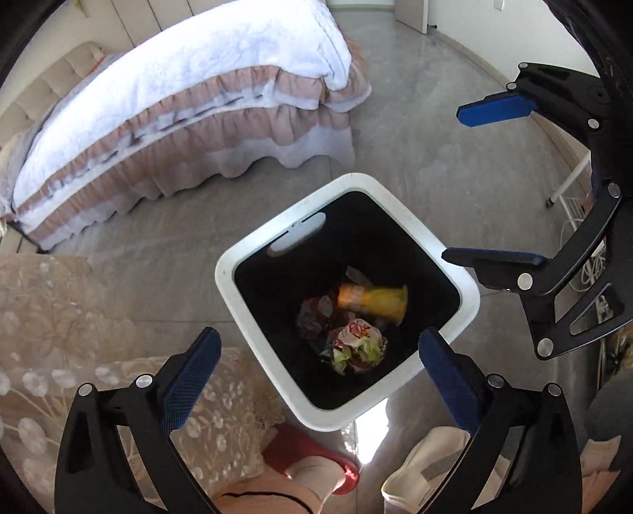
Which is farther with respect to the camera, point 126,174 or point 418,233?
point 126,174

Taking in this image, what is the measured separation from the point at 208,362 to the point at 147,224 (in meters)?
0.821

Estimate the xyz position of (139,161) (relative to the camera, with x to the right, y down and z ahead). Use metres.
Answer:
(-0.517, -0.298, 0.520)

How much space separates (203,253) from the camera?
60.1 centimetres

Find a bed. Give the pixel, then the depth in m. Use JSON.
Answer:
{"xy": [178, 99], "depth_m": 0.365}

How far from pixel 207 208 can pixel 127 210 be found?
0.413 m

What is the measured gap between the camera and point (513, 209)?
0.527 metres

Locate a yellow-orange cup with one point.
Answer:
(376, 301)

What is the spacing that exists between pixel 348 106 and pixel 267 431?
65.8 cm

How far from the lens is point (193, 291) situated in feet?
1.847

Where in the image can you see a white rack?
(572, 176)

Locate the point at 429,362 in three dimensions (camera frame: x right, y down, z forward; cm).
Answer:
(5.1, 4.5, 9.6)

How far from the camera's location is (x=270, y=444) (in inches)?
14.33

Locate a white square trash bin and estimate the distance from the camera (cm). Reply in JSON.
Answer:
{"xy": [469, 285], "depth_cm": 19.9}

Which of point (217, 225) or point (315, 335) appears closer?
point (315, 335)

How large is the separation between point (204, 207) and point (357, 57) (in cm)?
57.3

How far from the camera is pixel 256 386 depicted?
40.4 cm

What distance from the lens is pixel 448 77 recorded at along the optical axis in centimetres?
84.9

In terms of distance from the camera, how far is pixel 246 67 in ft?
1.097

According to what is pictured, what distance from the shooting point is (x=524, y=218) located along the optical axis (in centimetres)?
51.1

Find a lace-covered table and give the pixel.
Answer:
(59, 336)

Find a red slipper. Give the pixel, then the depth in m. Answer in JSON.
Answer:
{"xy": [289, 445], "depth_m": 0.371}

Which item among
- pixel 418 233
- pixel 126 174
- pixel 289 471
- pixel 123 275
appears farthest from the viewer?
pixel 123 275
